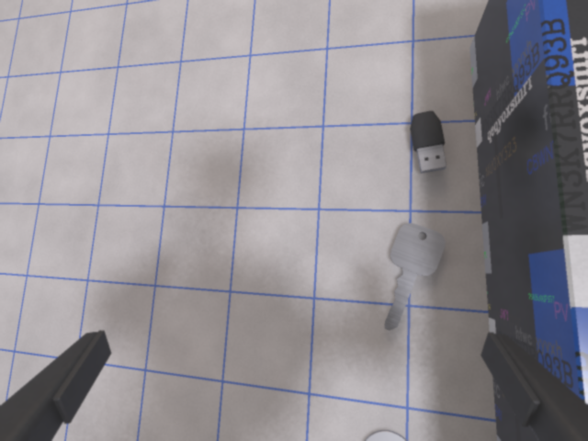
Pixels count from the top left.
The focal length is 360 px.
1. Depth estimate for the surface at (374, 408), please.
0.172 meters.
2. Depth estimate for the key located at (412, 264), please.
0.175 meters.
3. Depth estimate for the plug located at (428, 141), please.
0.176 meters.
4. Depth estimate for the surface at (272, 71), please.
0.212 meters.
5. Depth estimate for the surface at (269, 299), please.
0.192 meters.
